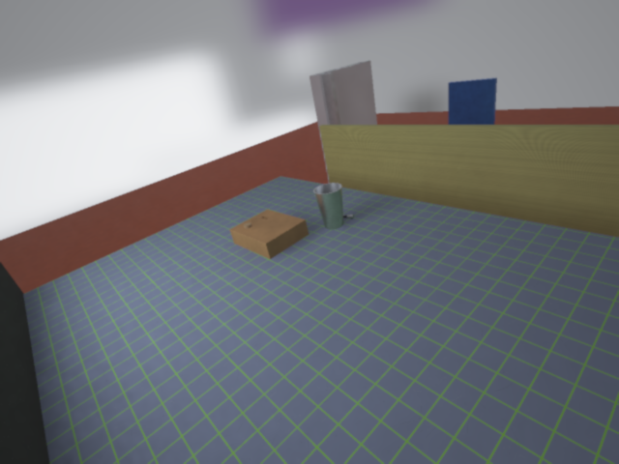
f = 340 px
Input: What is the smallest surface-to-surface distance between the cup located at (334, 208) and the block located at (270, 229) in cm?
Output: 5cm
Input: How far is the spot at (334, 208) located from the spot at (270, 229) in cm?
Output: 18cm
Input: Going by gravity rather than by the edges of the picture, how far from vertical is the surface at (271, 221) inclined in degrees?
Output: 89 deg
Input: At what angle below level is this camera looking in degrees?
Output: 27 deg
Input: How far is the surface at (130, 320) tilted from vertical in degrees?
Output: 90 deg
